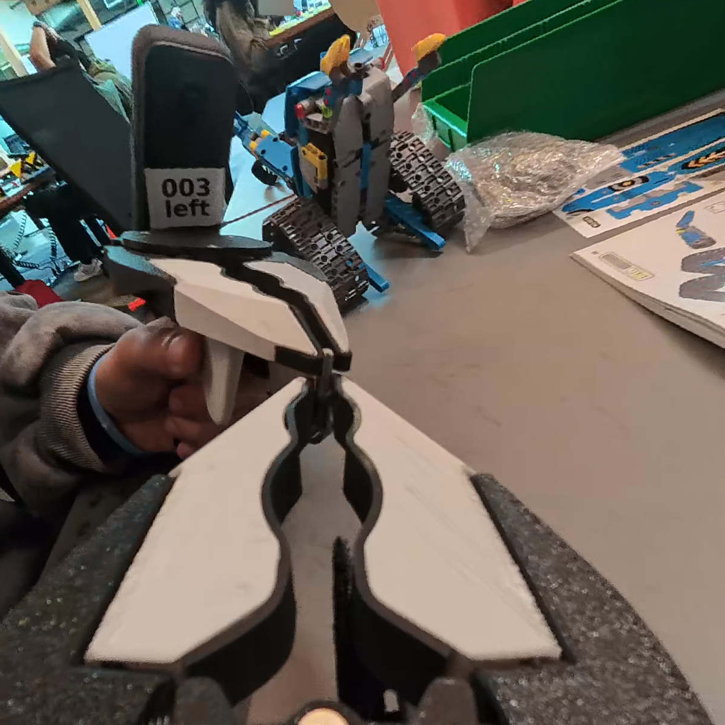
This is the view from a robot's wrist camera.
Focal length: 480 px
Tell me the distance from the camera to point <124, 686>.
Answer:
Point <124, 686> sits 5.3 centimetres from the camera.
Point <305, 96> further away than point <189, 344>? (Y/N)
Answer:
Y
How much distance separates the camera from point <650, 186>?
Answer:
The distance from the camera to point <650, 186> is 41.1 centimetres.
